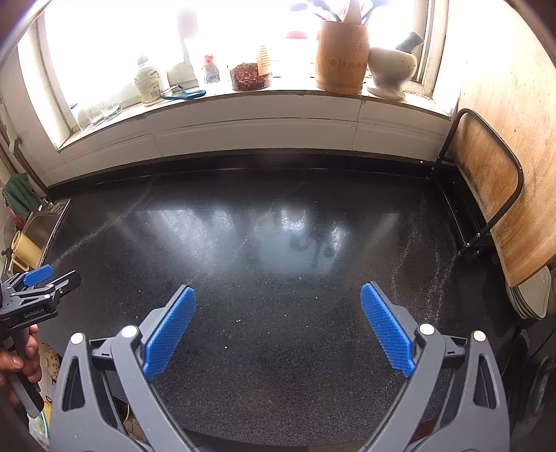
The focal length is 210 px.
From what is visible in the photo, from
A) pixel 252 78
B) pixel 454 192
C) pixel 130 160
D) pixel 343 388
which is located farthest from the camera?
pixel 130 160

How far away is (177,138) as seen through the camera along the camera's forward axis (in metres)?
0.40

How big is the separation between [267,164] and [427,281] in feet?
1.27

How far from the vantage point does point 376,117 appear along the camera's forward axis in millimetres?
338

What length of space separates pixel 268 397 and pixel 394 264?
0.913 ft

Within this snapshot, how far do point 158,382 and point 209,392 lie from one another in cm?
8.3

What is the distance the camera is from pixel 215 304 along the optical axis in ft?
0.95

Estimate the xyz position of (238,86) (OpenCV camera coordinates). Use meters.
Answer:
(-0.073, -0.254, 0.316)

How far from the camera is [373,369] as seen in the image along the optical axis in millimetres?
225

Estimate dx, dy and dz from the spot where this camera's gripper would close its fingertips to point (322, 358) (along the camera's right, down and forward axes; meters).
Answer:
(0.056, 0.137, 0.112)

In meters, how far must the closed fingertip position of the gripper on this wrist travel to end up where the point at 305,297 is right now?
0.18

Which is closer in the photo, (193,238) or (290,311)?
(290,311)

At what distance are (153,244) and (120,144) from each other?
0.966 ft

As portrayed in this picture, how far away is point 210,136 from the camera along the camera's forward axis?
1.310ft

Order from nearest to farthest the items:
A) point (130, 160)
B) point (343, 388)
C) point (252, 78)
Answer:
point (343, 388) → point (252, 78) → point (130, 160)

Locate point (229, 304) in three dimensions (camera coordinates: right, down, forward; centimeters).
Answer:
(-7.3, 11.0, 29.0)

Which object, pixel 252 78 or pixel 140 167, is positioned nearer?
pixel 252 78

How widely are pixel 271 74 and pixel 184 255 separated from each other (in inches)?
14.14

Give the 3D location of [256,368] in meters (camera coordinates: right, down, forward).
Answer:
(-0.030, 0.185, 0.238)

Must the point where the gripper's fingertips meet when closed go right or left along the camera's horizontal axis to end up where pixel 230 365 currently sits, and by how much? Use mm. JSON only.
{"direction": "left", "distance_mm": 67}

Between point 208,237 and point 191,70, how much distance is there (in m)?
0.36

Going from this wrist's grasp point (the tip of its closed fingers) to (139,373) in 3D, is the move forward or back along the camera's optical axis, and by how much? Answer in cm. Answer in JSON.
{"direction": "back", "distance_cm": 8.5}

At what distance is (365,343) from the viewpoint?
24.8 centimetres

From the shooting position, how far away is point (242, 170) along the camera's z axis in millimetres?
447

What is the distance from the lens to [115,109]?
353 millimetres

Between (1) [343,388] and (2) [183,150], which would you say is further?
(2) [183,150]

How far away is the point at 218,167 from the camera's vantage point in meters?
0.45
